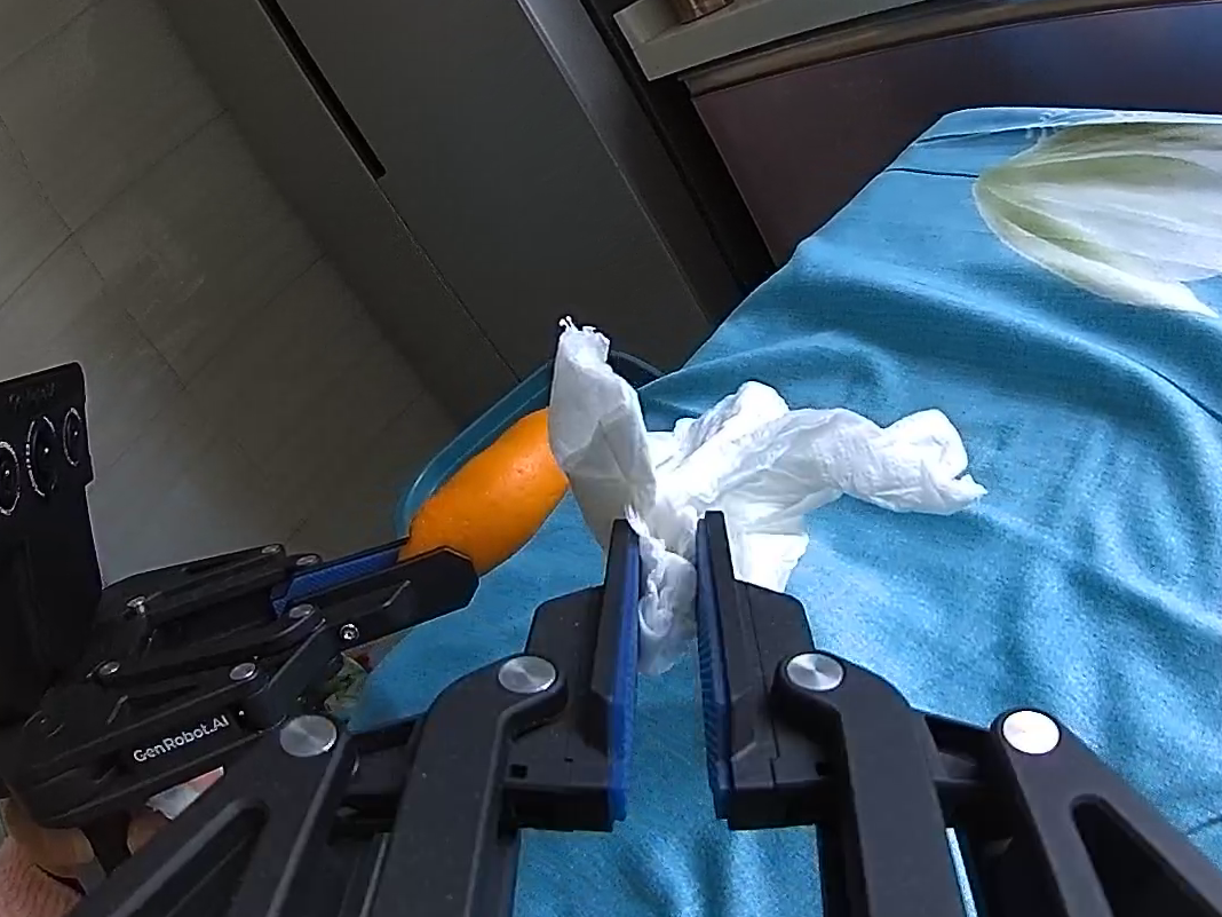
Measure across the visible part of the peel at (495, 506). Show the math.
Actual size ~ 2.9 cm
Endpoints: (459, 468), (528, 541)
Size in pixels = sqrt((528 - 459)**2 + (541 - 468)**2) = 100 px
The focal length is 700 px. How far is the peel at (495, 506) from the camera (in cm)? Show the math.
Distance = focal length * actual size / size in pixels = 700 * 2.9 / 100 = 20.3 cm
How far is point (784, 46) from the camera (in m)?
0.606
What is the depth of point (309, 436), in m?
1.336
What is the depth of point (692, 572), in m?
0.116
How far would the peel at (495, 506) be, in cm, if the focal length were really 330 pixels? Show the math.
Distance = focal length * actual size / size in pixels = 330 * 2.9 / 100 = 9.6 cm
